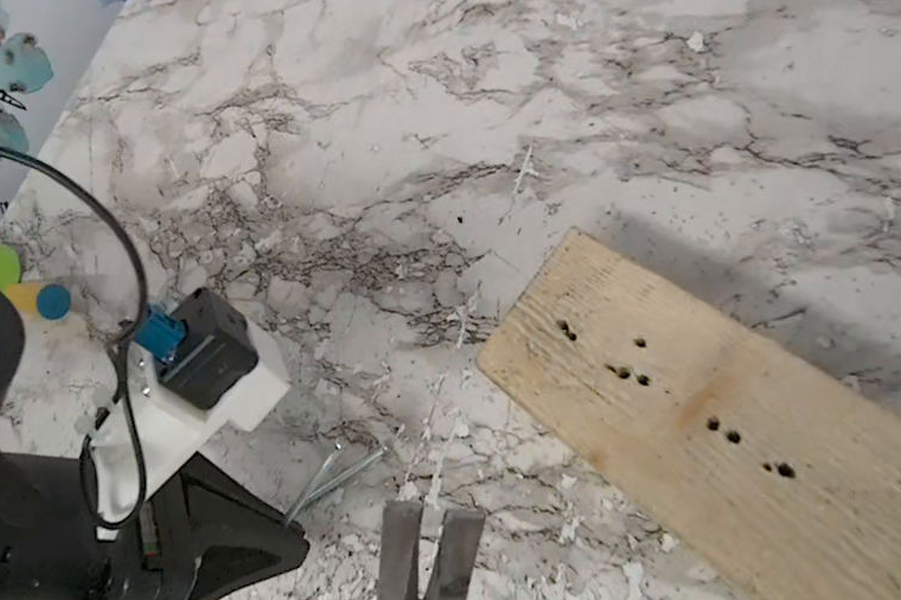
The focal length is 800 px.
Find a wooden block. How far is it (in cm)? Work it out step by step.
Pixel: (860, 529)
Endpoints: (694, 548), (814, 367)
Span in the image = sqrt((814 - 694)**2 + (548 - 367)**2) = 217 px
True span ~ 7.7 cm
Depth = focal length * true span / span in the image = 800 * 7.7 / 217 = 28.4 cm
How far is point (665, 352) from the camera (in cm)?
33.0
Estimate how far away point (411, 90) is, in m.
0.536
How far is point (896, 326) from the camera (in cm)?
32.7
